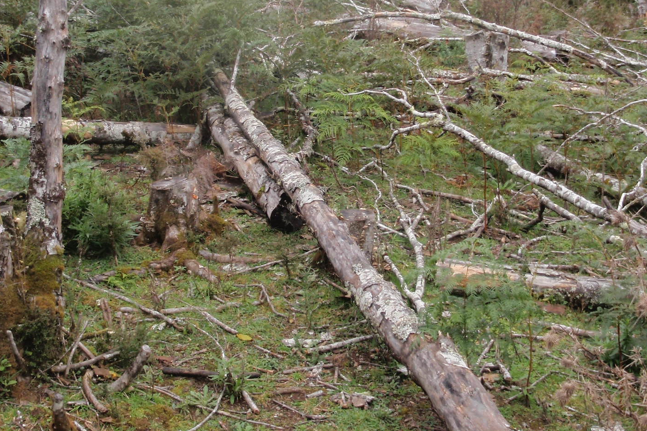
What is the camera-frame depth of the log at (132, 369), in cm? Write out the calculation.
Edges: (150, 347), (111, 393)
Physical size across the line of sight ≈ 21.7 cm
Apparent size = √((150 − 111)² + (393 − 347)²) = 60 px
Focal length ≈ 960 px
Depth = focal length × physical size ÷ apparent size = 960 × 21.7 ÷ 60 = 347.2 cm
